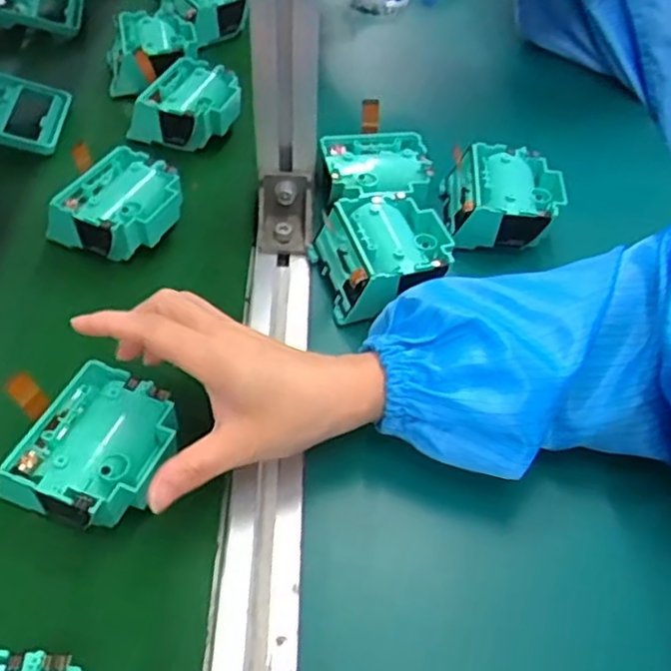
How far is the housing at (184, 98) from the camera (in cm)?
54.8
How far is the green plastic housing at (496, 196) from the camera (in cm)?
48.0
